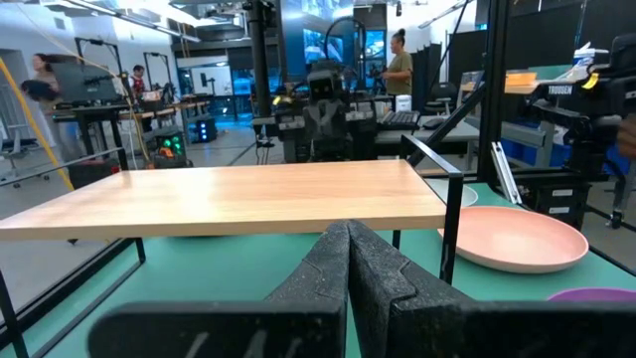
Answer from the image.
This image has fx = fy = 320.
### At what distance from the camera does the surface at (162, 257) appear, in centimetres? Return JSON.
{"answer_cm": 51.2}

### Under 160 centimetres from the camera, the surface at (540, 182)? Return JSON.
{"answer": true}

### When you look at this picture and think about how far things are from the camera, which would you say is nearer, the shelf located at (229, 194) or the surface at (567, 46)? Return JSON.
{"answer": "shelf located at (229, 194)"}

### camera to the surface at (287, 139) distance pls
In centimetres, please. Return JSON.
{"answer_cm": 60.6}

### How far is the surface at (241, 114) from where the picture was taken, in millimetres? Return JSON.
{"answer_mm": 4597}

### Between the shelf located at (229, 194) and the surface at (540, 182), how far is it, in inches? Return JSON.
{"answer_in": 28.1}

